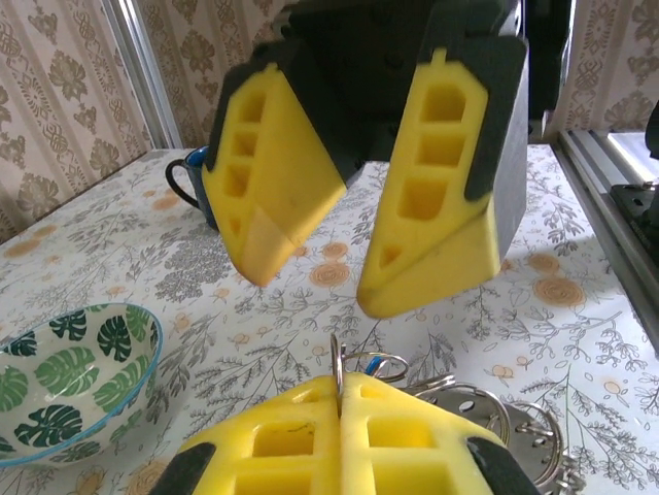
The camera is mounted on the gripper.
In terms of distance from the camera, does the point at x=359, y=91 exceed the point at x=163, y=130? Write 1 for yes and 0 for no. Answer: 0
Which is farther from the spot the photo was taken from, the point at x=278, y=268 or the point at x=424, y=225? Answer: point at x=278, y=268
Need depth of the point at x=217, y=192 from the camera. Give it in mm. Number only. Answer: 124
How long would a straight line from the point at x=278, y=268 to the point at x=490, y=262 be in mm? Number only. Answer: 63
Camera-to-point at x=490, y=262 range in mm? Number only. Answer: 99
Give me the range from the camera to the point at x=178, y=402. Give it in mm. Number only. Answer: 287
